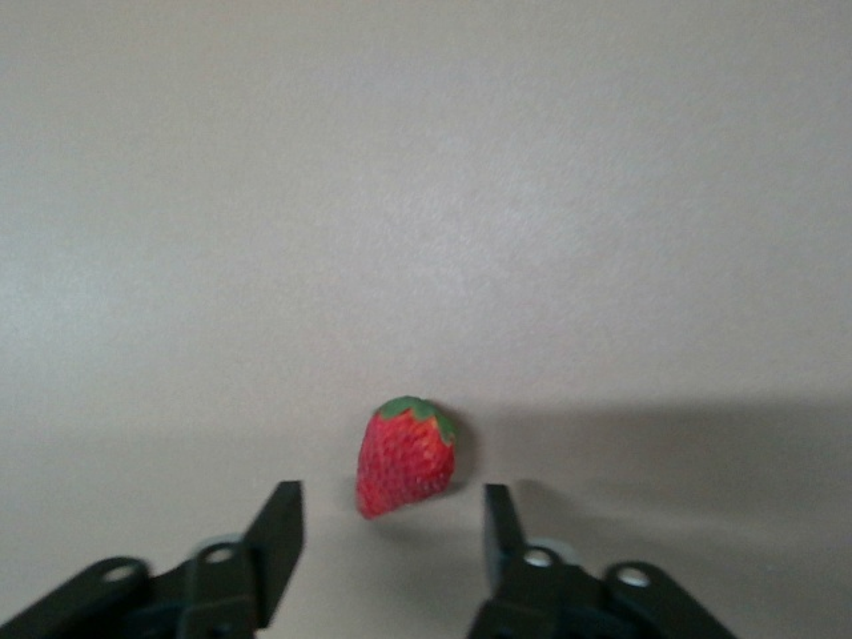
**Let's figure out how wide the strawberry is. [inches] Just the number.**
1.3

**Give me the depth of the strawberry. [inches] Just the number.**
6.5

